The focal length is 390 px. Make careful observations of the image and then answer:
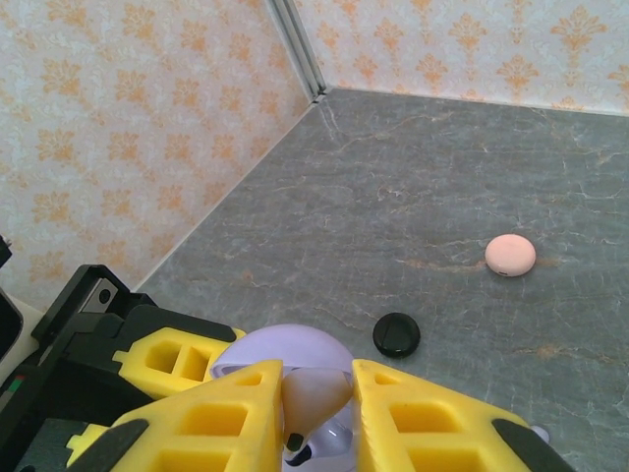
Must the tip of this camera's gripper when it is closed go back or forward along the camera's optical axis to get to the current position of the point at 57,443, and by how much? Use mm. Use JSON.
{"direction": "forward", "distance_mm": 17}

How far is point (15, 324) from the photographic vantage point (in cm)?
13.0

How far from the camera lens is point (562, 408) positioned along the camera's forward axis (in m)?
0.323

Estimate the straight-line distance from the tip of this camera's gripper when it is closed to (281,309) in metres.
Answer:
0.413

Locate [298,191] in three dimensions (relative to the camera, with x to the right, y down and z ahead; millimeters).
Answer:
(-33, -69, 638)

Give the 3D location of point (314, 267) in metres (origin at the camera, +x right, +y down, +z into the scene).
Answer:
(-0.005, 0.048, 0.521)

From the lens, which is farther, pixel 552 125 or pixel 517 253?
pixel 552 125

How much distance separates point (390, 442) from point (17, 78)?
651 mm

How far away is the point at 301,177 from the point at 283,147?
0.371 ft

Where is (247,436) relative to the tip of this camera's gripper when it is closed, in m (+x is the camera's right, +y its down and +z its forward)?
(-0.011, -0.004, -0.034)

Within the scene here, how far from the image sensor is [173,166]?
699mm

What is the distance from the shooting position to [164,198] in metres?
0.705

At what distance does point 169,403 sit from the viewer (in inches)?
2.72

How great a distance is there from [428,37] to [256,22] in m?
0.330

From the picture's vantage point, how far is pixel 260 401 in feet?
0.228

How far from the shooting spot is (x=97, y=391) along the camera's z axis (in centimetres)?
13.9

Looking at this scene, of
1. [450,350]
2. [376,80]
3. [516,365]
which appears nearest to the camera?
[516,365]

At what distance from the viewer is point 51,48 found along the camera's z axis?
1.709 ft

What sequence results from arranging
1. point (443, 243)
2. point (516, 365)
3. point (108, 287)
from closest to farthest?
point (108, 287) → point (516, 365) → point (443, 243)

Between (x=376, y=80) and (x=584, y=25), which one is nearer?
(x=584, y=25)

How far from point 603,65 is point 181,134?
2.122ft

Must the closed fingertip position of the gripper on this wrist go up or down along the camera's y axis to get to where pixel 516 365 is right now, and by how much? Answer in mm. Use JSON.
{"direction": "down", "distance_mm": 89}

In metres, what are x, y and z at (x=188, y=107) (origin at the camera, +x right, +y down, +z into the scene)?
(-0.233, -0.224, 0.684)

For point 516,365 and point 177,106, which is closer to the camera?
point 516,365

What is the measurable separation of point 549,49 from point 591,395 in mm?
438

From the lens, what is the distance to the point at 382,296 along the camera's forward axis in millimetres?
455

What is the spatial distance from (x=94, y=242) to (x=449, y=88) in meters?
0.657
